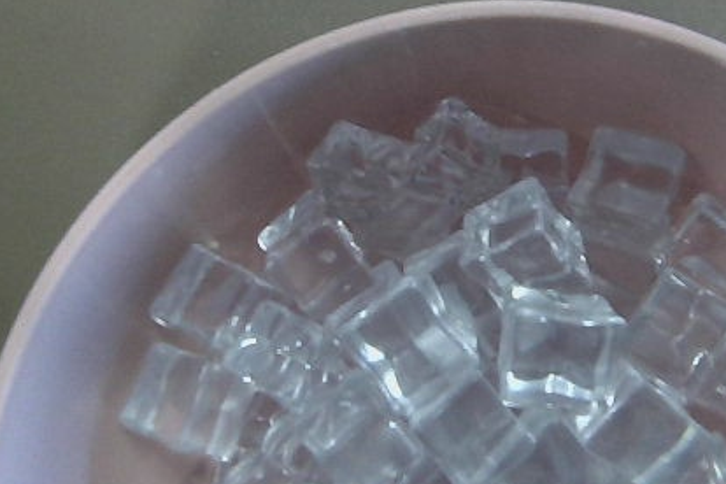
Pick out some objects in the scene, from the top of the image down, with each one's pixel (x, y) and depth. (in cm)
- clear plastic ice cube: [628, 183], 20.0 cm
- clear plastic ice cube: [518, 239], 19.5 cm
- clear plastic ice cube: [313, 256], 20.4 cm
- clear plastic ice cube: [206, 295], 19.8 cm
- clear plastic ice cube: [405, 335], 18.9 cm
- clear plastic ice cube: [558, 351], 18.7 cm
- clear plastic ice cube: [188, 404], 20.0 cm
- clear plastic ice cube: [644, 432], 18.9 cm

